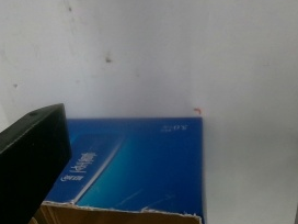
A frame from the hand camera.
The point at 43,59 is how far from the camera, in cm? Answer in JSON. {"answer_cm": 33.3}
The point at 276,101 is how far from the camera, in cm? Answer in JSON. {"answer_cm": 29.5}
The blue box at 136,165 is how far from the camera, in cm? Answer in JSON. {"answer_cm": 24.7}
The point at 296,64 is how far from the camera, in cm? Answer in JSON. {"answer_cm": 27.0}
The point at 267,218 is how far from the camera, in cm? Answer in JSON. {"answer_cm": 38.7}
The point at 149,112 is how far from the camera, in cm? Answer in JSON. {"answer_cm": 33.8}
